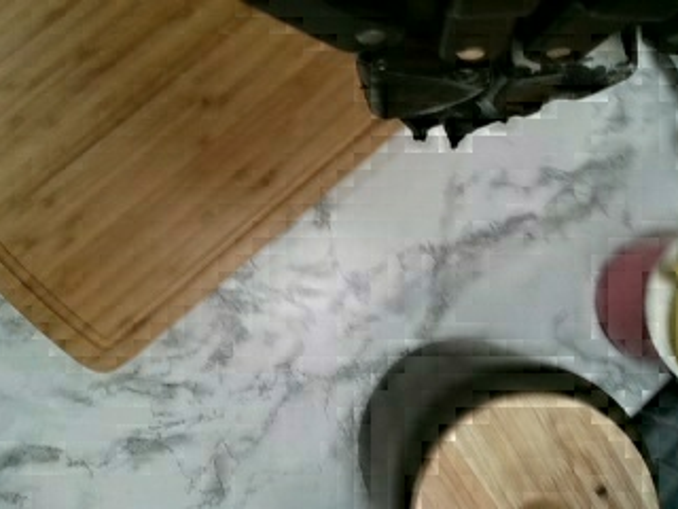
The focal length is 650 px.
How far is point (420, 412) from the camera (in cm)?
39.0
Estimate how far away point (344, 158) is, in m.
0.503
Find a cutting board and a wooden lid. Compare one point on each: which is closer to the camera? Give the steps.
Cutting board: pixel (115, 136), depth ~ 48.4 cm
Wooden lid: pixel (534, 452), depth ~ 36.2 cm
Compare the depths: 36.2 < 48.4
Closer: wooden lid
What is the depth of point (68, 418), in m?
0.489
